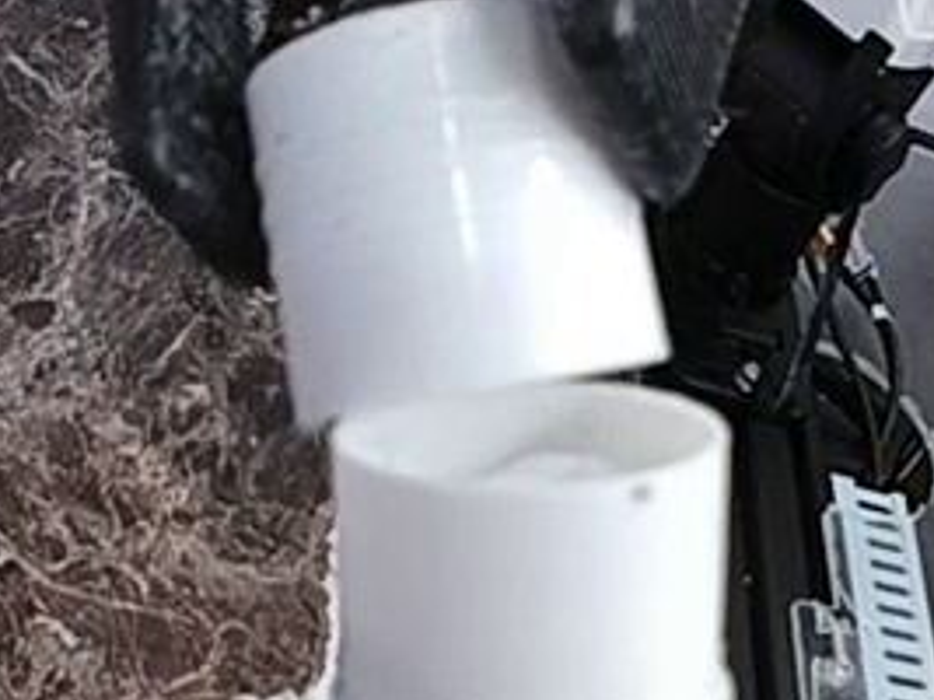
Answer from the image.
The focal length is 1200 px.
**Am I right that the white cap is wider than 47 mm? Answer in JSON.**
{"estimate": false}

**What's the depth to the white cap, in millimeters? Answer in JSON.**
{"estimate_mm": 63}

